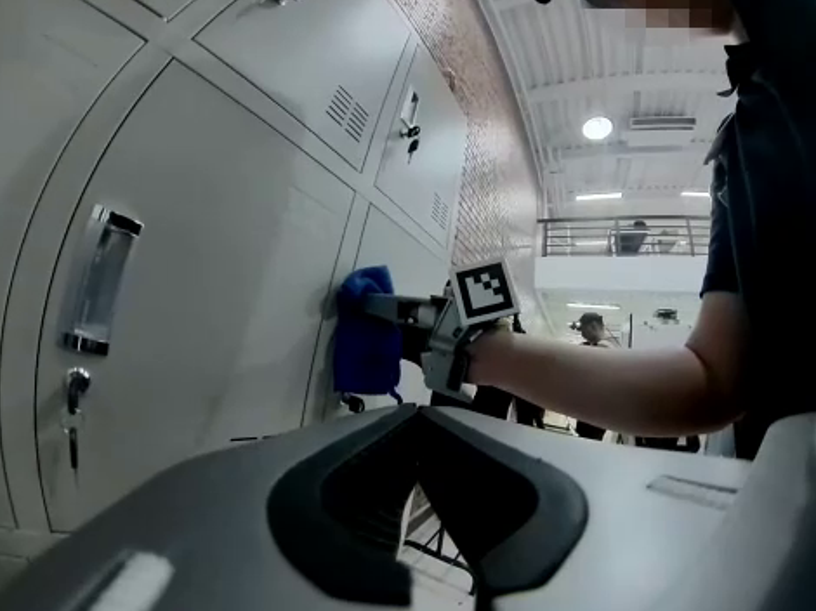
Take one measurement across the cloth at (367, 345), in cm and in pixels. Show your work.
Real span ≈ 16.3 cm
Opposite edges: (367, 268), (367, 394)
Span in the image = 394 - 268 = 126 px
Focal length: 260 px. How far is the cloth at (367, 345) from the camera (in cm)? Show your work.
Depth = focal length × real span / span in the image = 260 × 16.3 / 126 = 33.6 cm
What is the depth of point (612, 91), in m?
3.17
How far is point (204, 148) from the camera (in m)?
0.18
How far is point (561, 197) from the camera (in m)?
5.21
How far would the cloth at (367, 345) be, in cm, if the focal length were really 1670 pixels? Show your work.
Depth = focal length × real span / span in the image = 1670 × 16.3 / 126 = 216.0 cm
